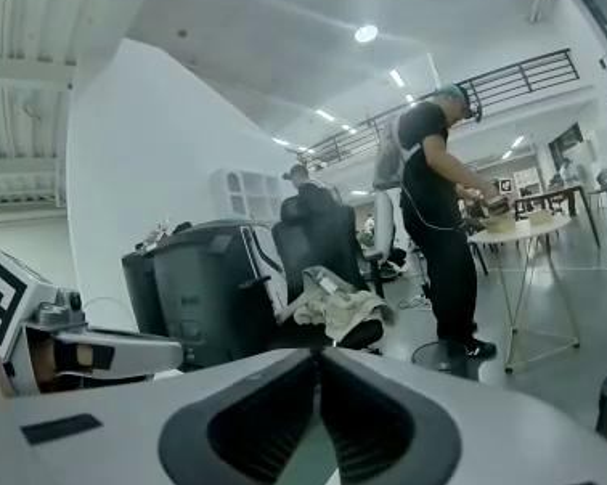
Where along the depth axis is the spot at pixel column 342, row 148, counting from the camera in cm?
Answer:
663
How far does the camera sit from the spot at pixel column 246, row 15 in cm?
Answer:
394
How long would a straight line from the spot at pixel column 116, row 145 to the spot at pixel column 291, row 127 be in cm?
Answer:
591
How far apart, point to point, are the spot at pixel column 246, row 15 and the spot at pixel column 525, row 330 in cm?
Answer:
664
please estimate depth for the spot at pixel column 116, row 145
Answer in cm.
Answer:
195
